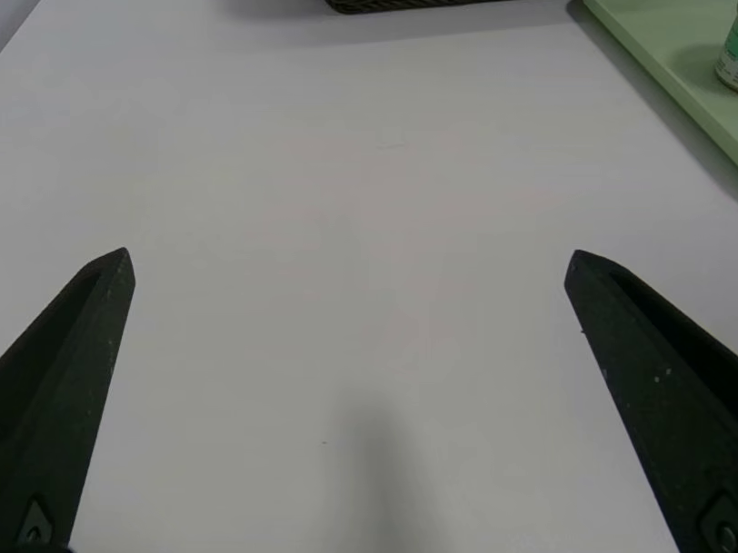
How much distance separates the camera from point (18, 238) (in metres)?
0.264

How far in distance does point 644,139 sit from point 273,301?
20.9 centimetres

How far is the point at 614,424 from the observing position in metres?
0.197

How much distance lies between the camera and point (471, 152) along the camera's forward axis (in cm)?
30.7

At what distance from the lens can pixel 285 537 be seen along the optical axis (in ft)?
0.553

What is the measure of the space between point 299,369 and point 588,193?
160mm

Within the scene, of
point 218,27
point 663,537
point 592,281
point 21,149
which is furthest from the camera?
point 218,27

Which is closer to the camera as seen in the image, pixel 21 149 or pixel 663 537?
pixel 663 537

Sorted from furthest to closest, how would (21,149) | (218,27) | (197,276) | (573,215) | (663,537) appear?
(218,27), (21,149), (573,215), (197,276), (663,537)

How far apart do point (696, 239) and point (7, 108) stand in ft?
1.288

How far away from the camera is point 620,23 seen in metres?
0.378

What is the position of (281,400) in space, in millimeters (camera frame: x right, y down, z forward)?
(-31, 43, 202)

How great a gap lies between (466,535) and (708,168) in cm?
21.9

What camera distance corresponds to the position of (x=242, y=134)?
1.060 ft

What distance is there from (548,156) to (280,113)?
14.8 cm

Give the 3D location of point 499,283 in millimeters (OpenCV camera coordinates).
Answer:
(51, 3, 241)

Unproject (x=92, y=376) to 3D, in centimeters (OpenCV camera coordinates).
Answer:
(-4.5, 1.6, 9.1)

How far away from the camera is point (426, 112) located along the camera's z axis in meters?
0.335

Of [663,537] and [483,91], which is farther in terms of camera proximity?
[483,91]

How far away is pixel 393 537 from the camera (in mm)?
170

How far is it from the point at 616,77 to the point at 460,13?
12.9 centimetres

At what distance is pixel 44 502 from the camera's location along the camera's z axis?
0.234 feet
